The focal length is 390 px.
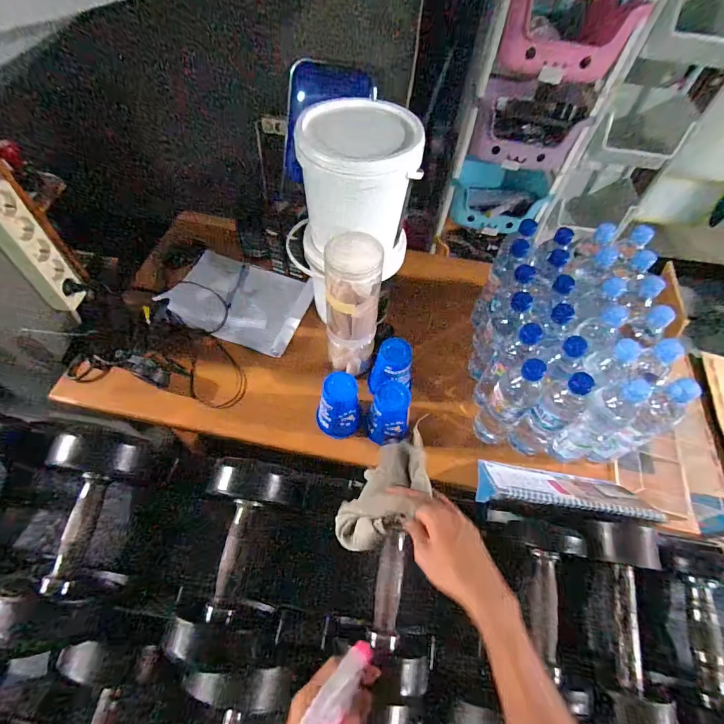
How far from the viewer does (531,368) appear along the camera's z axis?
57.1 cm

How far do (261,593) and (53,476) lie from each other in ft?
1.148

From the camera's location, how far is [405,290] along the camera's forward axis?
88.7cm

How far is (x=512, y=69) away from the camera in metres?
1.139

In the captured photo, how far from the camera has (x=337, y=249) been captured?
0.590 metres

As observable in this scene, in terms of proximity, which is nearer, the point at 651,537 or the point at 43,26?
the point at 651,537

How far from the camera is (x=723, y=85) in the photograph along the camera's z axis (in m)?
1.165

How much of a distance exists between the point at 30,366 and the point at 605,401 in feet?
3.344

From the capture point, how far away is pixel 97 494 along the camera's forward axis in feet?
1.802

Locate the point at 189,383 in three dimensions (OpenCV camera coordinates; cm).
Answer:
(-33.3, 4.1, 76.2)

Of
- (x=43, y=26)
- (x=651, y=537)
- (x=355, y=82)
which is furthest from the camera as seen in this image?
(x=355, y=82)

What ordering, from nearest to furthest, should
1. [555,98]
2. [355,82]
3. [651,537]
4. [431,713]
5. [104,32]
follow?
[651,537]
[431,713]
[104,32]
[555,98]
[355,82]

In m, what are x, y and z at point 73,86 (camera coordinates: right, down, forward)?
(-0.571, -0.545, 0.781)

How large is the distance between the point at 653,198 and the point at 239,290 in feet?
7.067

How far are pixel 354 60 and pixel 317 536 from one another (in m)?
1.505

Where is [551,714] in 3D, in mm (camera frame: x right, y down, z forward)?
(159, 296, 331)

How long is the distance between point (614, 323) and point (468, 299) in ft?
0.895

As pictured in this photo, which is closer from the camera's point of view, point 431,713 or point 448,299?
point 431,713

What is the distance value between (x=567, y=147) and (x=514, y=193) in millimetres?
207

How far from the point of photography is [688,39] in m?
1.151

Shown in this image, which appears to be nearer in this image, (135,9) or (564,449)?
(564,449)

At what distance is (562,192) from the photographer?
1414 millimetres

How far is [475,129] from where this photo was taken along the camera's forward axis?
4.295ft
